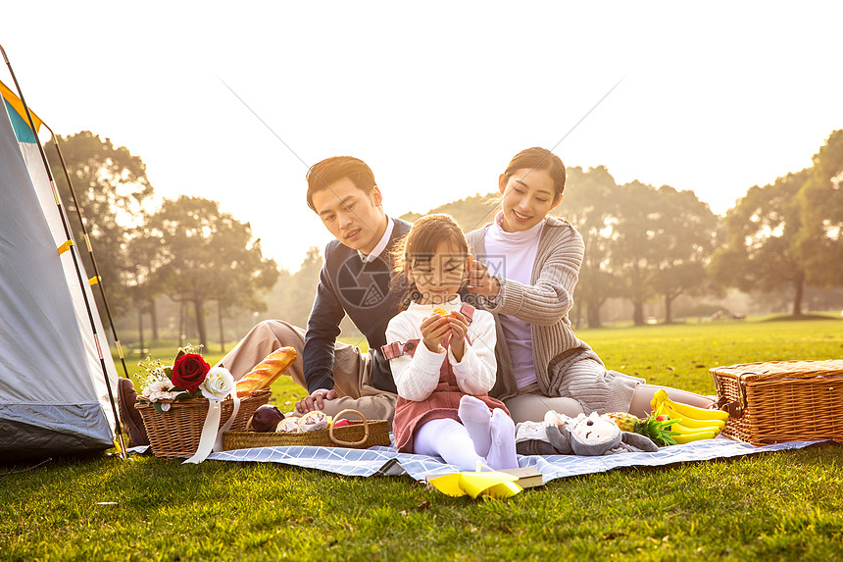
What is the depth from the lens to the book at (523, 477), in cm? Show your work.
Edge pixels: (498, 470), (543, 484)
Actual size parallel to the image plane: about 18.2 cm
Apparent size = sqrt((543 - 498)^2 + (484 - 470)^2) = 47 px
Focal length: about 660 px
Distance = focal length * actual size / apparent size = 660 * 18.2 / 47 = 255.6 cm
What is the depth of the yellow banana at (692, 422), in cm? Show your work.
Edge pixels: (655, 410), (722, 429)
Actual size parallel to the image plane: about 40.0 cm
Apparent size = sqrt((722 - 655)^2 + (429 - 410)^2) = 70 px
Distance = focal length * actual size / apparent size = 660 * 40.0 / 70 = 377.1 cm
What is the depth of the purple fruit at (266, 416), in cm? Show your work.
Edge pixels: (251, 418), (284, 418)
Actual size parallel to the image plane: about 19.2 cm
Apparent size = 284 - 251 = 33 px
Distance = focal length * actual size / apparent size = 660 * 19.2 / 33 = 384.0 cm
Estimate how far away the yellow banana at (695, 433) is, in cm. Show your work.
Edge pixels: (672, 429), (719, 433)
Actual size parallel to the image plane: about 25.9 cm
Apparent size = sqrt((719 - 672)^2 + (433 - 429)^2) = 47 px
Distance = focal length * actual size / apparent size = 660 * 25.9 / 47 = 363.7 cm
